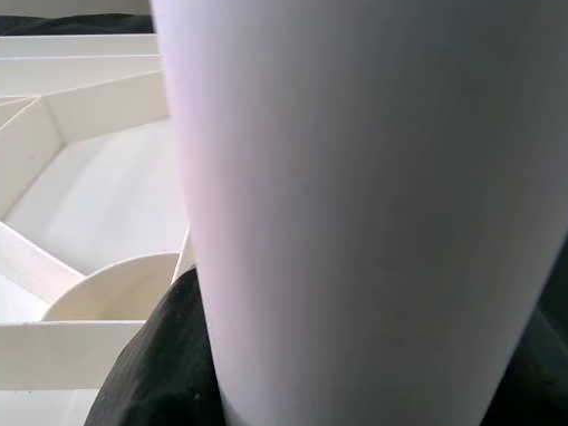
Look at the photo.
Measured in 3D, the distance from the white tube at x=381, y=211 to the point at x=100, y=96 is 11 in.
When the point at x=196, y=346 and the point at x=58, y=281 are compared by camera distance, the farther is the point at x=58, y=281.
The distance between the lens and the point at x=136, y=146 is 11 in.
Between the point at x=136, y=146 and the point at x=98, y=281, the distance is 6 in.
